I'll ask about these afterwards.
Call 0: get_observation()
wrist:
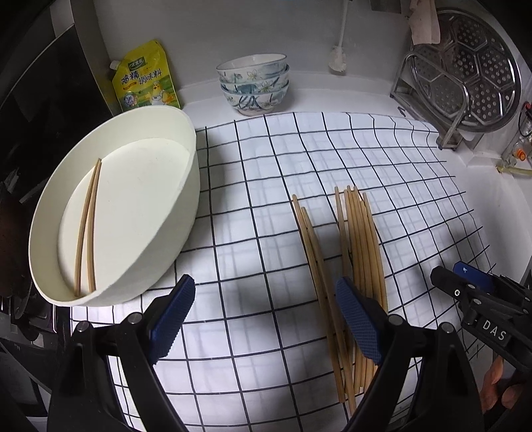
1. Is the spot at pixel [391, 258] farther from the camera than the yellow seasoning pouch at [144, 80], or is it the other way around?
The yellow seasoning pouch at [144, 80].
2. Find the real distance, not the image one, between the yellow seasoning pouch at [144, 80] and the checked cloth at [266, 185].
34 cm.
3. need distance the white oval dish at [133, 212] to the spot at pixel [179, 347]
16 cm.
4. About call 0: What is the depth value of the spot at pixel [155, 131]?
26 cm.
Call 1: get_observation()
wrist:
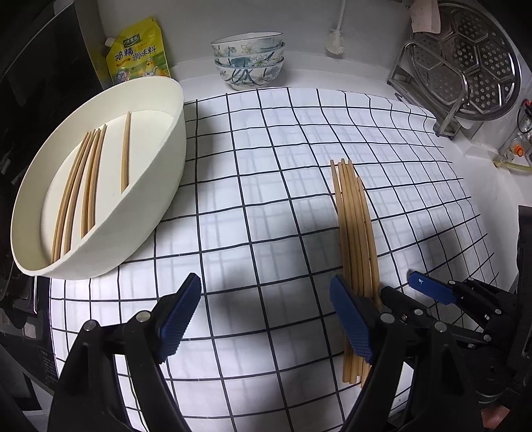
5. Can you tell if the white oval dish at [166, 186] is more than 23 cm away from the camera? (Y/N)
N.
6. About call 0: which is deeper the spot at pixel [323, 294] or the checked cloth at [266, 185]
The checked cloth at [266, 185].
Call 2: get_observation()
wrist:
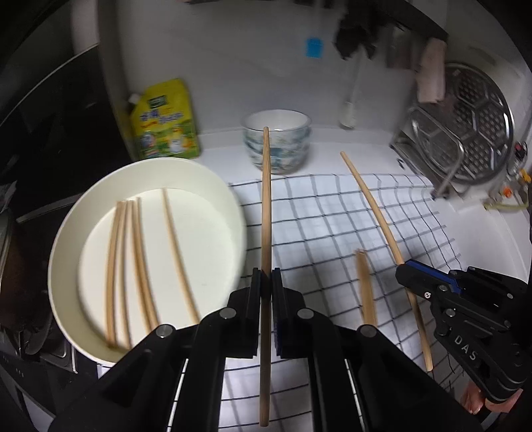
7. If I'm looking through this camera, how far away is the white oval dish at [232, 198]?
23 cm.
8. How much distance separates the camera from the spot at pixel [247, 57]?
29 cm.
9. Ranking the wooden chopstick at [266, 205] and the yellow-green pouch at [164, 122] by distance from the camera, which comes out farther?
The yellow-green pouch.
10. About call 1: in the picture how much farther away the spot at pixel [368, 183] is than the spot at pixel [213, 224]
3 cm.
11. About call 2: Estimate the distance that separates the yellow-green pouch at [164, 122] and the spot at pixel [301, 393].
49 cm.
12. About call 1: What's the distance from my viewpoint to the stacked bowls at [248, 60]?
23 cm.
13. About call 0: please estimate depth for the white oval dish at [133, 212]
21 cm.
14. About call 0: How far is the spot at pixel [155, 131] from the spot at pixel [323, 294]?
32 cm.
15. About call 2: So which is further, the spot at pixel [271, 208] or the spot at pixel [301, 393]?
The spot at pixel [301, 393].
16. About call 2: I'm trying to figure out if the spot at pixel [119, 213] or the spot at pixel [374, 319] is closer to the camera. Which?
The spot at pixel [374, 319].
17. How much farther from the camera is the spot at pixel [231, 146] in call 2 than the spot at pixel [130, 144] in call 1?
22 cm.
